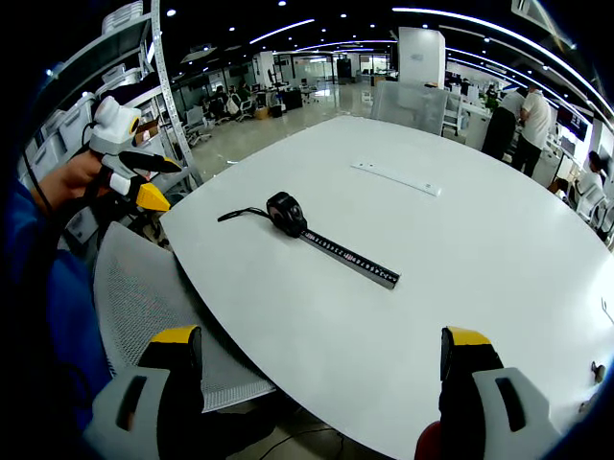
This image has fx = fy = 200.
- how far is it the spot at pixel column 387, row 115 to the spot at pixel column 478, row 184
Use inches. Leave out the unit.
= 28.9
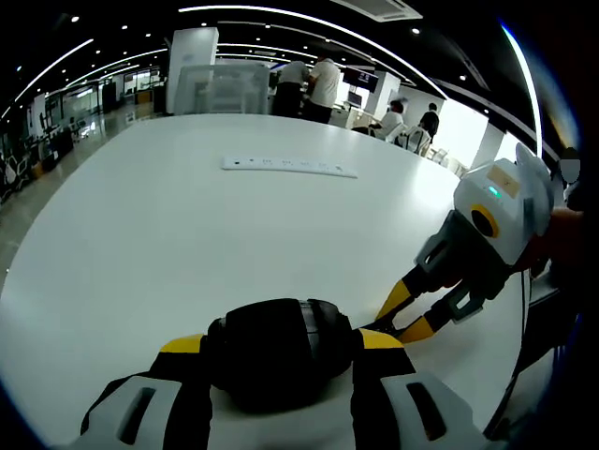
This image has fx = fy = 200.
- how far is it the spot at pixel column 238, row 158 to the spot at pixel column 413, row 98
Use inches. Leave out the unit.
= 198.5
